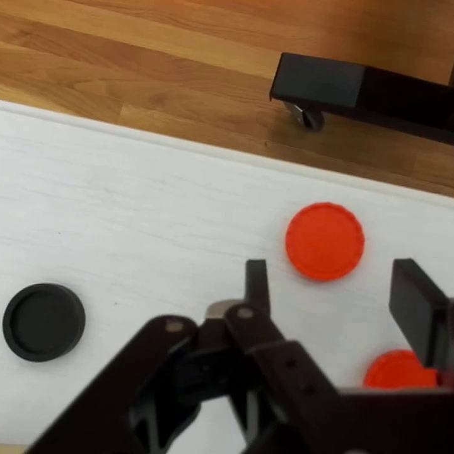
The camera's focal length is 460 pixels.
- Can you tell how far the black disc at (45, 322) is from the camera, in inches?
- Around 7.3 in
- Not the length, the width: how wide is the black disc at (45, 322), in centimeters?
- Around 3.2 cm
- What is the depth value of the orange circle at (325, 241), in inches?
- Around 7.3 in
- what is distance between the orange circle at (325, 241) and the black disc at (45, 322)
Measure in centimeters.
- Around 11.7 cm
